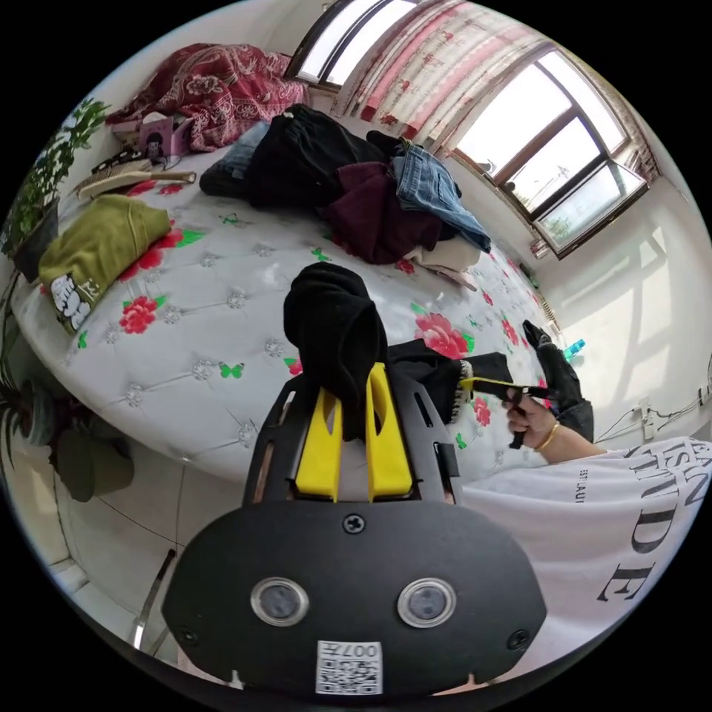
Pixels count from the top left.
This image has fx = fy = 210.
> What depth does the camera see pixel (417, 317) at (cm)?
50.8 cm.
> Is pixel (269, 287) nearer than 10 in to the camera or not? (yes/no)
No.
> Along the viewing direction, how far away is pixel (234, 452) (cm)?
23.8 cm.
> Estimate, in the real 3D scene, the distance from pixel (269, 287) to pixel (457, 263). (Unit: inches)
23.2 in.
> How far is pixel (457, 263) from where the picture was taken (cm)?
61.0 cm.
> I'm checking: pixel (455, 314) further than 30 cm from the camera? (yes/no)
Yes.
